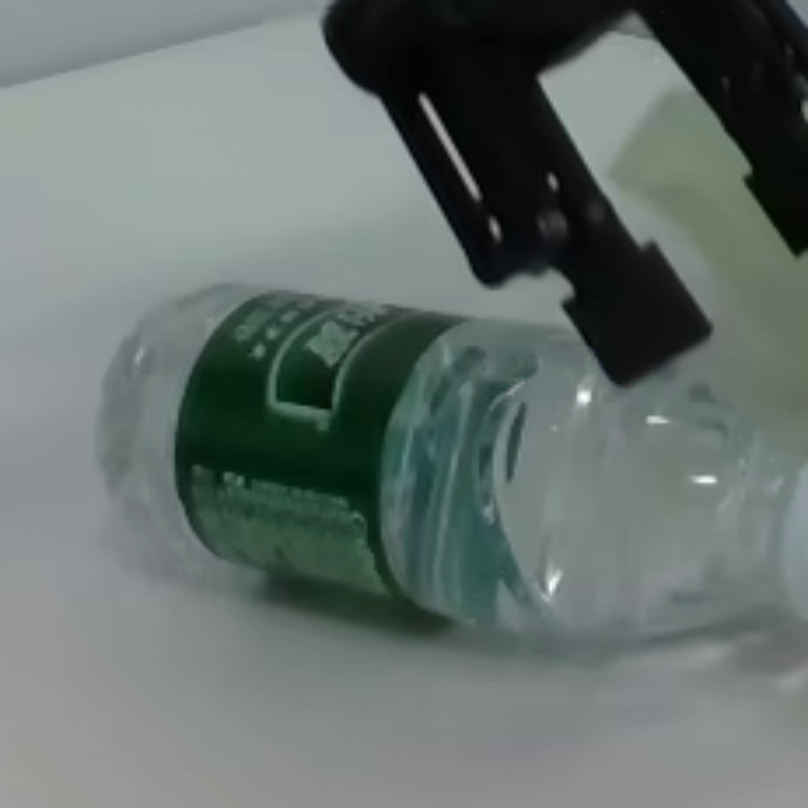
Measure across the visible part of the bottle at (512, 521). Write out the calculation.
True size ≈ 5.8 cm
Opposite edges: (493, 629), (546, 329)
Apparent size = √((546 - 493)² + (629 - 329)²) = 305 px
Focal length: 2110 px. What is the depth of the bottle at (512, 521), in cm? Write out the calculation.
Depth = focal length · true size / apparent size = 2110 · 5.8 / 305 = 40.1 cm
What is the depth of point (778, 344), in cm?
53.7
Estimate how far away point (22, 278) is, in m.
0.673
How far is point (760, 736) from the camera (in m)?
0.377
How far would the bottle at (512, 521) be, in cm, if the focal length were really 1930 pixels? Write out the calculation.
Depth = focal length · true size / apparent size = 1930 · 5.8 / 305 = 36.7 cm
